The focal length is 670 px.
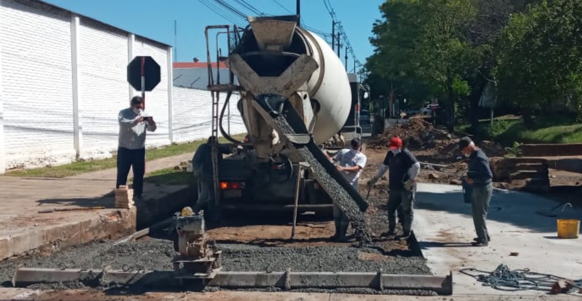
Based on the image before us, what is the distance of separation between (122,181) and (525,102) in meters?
11.5

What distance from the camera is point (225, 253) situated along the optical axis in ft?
28.8

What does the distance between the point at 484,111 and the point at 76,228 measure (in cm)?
4699

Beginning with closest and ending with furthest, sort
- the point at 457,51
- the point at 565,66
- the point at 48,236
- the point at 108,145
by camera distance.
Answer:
the point at 48,236 < the point at 565,66 < the point at 108,145 < the point at 457,51

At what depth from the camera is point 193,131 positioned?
115 feet

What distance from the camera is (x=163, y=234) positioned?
34.7ft

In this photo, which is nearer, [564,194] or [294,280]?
[294,280]

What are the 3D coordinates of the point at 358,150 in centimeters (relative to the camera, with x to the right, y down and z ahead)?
(107, 0, 1057)

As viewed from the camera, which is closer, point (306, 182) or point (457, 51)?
point (306, 182)

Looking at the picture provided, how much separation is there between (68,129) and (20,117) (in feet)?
9.13

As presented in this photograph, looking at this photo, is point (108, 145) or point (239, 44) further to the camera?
point (108, 145)

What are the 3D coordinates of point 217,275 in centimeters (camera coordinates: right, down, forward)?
(-81, 138, 733)

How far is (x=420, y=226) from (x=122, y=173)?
206 inches

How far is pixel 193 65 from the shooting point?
65688 millimetres

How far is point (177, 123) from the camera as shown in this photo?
3219cm

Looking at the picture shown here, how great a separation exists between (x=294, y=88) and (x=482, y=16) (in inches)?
1034

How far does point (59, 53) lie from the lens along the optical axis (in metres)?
20.1

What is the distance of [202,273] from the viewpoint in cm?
721

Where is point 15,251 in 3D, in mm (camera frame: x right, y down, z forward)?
(-3460, 1266, 8359)

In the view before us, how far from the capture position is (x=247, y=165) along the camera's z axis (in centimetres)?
1127

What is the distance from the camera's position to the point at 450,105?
35531mm

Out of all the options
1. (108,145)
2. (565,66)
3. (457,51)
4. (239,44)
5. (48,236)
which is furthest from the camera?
(457,51)

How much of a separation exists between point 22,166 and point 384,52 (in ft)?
104
